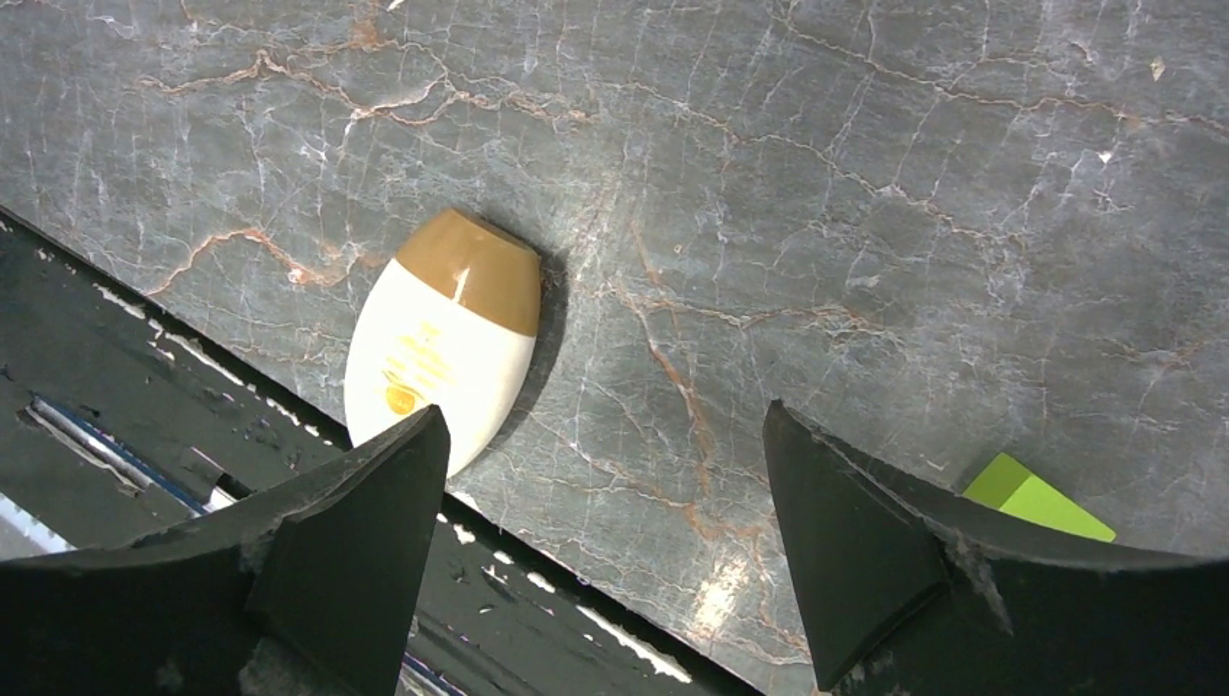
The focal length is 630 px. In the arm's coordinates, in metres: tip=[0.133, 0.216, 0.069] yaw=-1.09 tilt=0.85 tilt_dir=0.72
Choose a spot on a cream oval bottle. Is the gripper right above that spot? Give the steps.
Cream oval bottle: pixel (445, 332)
Spot straight below the gripper: (655, 388)
Error right in the picture ≈ -0.063 m
Error up in the picture ≈ 0.019 m
Picture right, in the arm's axes = (cos(yaw), sin(yaw)) = (cos(-1.09), sin(-1.09)) = (0.462, -0.887)
Picture up, in the arm's axes = (-sin(yaw), cos(yaw)) = (0.887, 0.462)
Move = error right × picture right + error up × picture up = -0.063 × (0.462, -0.887) + 0.019 × (0.887, 0.462) = (-0.012, 0.065) m
Goal = tip + move = (0.133, 0.216) + (-0.012, 0.065) = (0.121, 0.281) m
Length of the move = √((-0.012)² + 0.065²) = 0.066 m
Lined up (within 0.02 m)? 0.066 ≥ 0.02, so no
